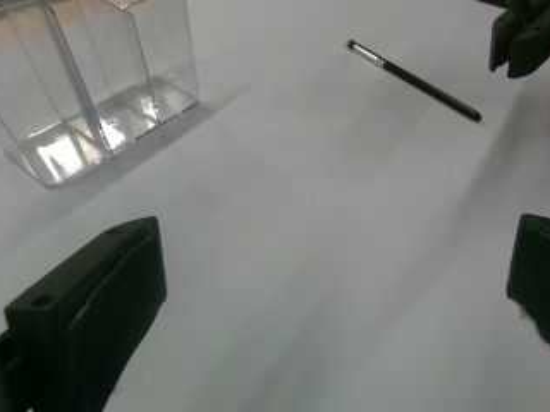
Checking: how far is the brush seen at (411, 79) from my camera right now?
Answer: 32.3 cm from the camera.
Give an estimate of the distance between the brush seen at (411, 79) and the point at (90, 352).
Answer: About 33.0 cm, straight-line.
When you look at this picture and think about how far things are from the camera, which would you say is nearer, the organizer seen at (71, 78) or the point at (488, 138)?
Answer: The organizer seen at (71, 78), by the look of it.
